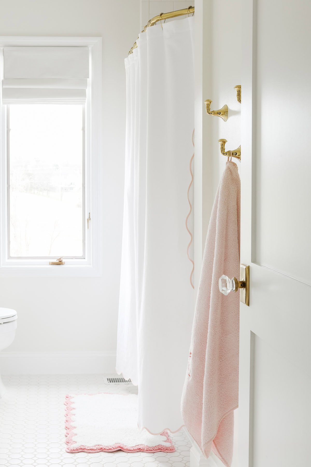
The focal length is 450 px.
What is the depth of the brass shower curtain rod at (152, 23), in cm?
202.7
